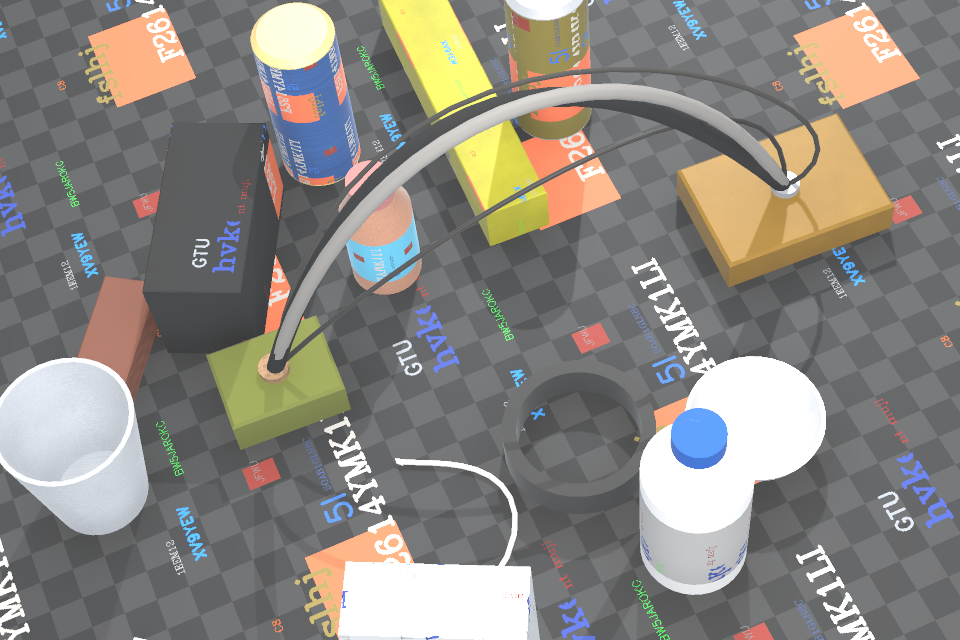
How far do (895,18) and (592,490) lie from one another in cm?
42.9

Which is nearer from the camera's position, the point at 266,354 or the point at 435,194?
the point at 266,354

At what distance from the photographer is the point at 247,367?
46.66 inches

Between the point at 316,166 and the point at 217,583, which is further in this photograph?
the point at 316,166

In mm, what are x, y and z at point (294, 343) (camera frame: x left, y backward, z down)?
(116, -1192, 15)

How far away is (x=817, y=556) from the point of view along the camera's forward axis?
1126 mm

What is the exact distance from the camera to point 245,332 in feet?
3.941

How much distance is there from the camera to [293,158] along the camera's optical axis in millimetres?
1265

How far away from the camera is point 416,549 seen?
1147 mm

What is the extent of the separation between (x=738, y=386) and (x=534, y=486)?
14.4 centimetres

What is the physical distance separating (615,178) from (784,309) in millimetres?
149

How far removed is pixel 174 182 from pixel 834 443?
44.2cm

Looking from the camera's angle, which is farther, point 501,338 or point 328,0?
point 328,0

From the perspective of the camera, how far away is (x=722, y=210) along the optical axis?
1.223 metres

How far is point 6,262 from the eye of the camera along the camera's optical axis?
1.277 meters

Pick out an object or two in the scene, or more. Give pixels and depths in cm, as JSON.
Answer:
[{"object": "bottle", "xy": [383, 239], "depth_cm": 118.7}]

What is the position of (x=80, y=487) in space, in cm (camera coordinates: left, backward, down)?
(22.8, -109.0, 9.6)

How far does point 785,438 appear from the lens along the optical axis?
1.163 metres
